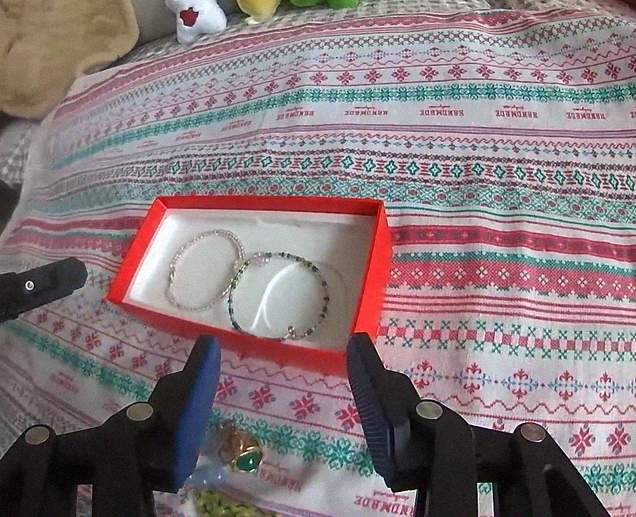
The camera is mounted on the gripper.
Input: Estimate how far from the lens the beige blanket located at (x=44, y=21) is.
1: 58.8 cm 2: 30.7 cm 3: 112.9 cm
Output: 1
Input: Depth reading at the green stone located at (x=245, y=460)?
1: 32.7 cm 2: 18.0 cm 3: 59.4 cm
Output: 2
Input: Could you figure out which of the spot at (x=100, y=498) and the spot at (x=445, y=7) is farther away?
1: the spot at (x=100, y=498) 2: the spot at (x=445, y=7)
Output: 2
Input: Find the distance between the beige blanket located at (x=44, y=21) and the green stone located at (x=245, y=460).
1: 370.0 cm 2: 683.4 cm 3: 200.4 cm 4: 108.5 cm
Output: 4
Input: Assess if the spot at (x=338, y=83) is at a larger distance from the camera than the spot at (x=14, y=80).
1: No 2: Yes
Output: 1
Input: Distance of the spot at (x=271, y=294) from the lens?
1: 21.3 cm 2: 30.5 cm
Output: 1
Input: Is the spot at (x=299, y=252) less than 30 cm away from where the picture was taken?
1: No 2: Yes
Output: 2
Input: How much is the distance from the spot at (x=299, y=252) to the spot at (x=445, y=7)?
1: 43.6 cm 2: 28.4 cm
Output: 1
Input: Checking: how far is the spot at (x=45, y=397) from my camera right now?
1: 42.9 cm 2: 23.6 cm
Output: 2
